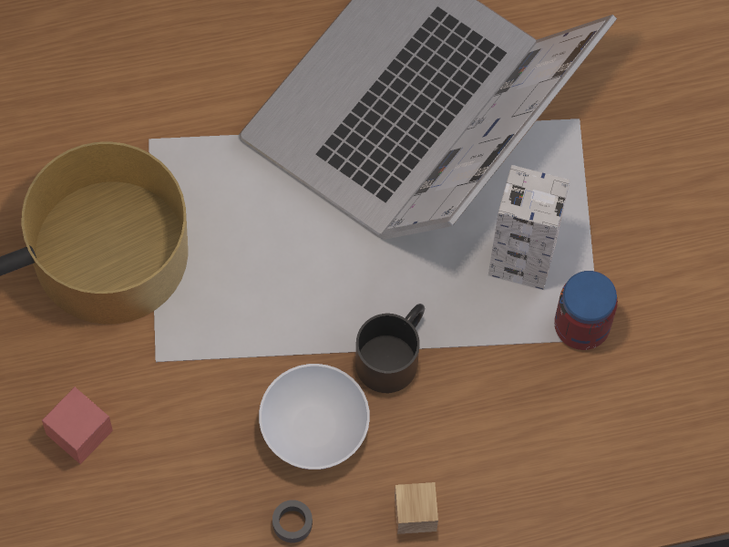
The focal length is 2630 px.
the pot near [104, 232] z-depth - 10.9ft.
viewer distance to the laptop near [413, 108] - 11.1ft.
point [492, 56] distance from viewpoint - 11.2ft.
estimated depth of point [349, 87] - 11.1ft.
